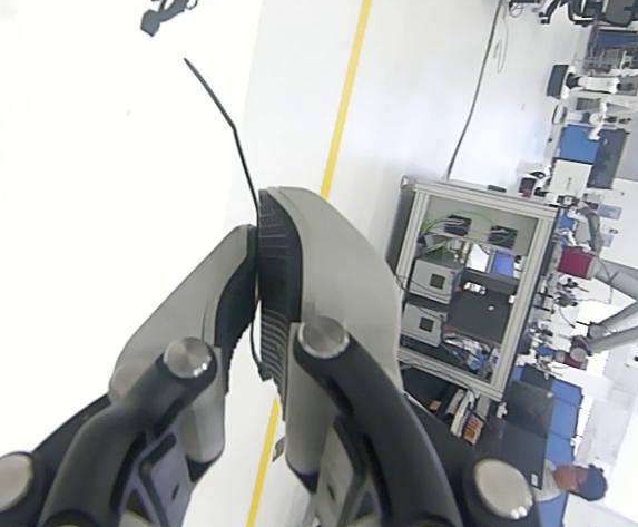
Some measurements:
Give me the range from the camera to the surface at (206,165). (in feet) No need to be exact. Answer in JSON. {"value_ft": 2}
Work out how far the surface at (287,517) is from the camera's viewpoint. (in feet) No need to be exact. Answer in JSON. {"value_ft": 10}
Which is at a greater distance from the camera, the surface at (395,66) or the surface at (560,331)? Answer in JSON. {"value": "surface at (560,331)"}
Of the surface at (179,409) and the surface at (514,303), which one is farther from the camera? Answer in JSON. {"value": "surface at (514,303)"}
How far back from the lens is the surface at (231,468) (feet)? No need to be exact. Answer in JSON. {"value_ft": 8}
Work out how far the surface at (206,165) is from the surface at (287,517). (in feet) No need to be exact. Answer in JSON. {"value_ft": 10}
